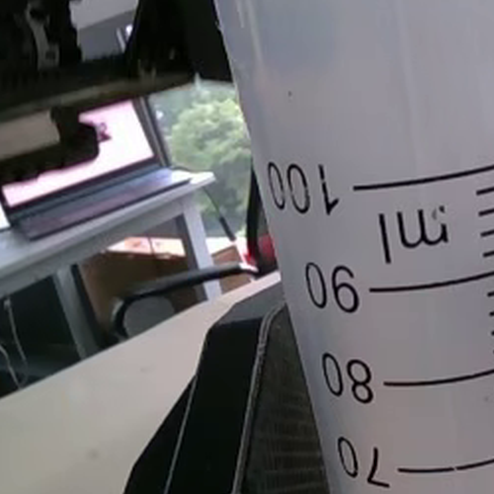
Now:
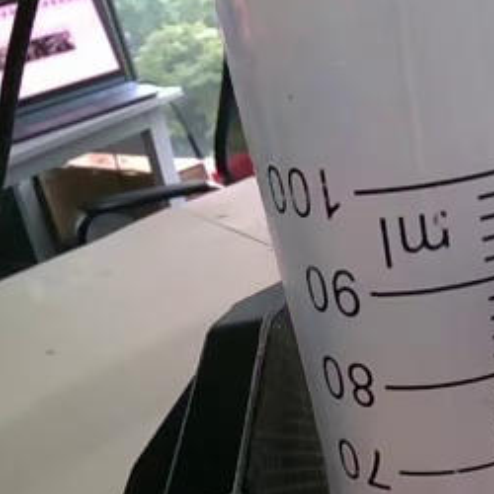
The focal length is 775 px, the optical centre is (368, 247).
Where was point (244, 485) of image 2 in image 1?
on the gripper
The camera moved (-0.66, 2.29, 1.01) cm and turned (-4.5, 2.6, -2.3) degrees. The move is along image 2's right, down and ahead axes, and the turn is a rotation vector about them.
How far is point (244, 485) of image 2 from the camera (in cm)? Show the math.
In image 1: it moves with the camera, so can't triangulate
Depth ≈ 6.3 cm
